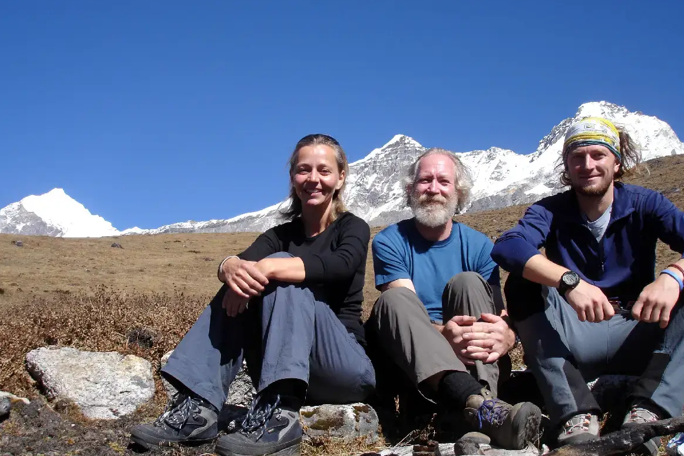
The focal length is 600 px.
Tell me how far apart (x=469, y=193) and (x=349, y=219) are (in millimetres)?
1255

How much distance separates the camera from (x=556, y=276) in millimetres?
3380

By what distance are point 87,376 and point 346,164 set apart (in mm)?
2449

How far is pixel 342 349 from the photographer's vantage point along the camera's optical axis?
3.51 meters

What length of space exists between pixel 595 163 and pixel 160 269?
21.9 meters

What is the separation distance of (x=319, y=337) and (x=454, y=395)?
821 millimetres

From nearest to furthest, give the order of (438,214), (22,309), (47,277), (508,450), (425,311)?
(508,450) → (425,311) → (438,214) → (22,309) → (47,277)

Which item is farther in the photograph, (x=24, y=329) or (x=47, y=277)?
(x=47, y=277)

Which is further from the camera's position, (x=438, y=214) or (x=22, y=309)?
(x=22, y=309)

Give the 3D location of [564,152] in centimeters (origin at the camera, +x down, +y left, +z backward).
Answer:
(-53, -156, -420)

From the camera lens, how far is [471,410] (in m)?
3.18

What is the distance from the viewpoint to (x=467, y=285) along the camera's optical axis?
12.1ft

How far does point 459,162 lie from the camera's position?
190 inches

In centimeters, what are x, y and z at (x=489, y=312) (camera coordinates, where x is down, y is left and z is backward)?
(52, -91, -373)

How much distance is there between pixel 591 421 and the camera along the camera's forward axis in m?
3.15

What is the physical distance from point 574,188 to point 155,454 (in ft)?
9.97

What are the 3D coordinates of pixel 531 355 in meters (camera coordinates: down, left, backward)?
(0.74, -1.11, -3.50)

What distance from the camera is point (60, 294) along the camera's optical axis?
1452cm

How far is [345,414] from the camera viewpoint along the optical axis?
12.2 feet

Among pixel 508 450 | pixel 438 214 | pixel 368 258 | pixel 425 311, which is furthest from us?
pixel 368 258

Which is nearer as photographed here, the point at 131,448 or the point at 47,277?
the point at 131,448

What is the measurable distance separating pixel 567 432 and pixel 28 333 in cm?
416

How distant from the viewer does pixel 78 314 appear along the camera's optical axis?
545cm
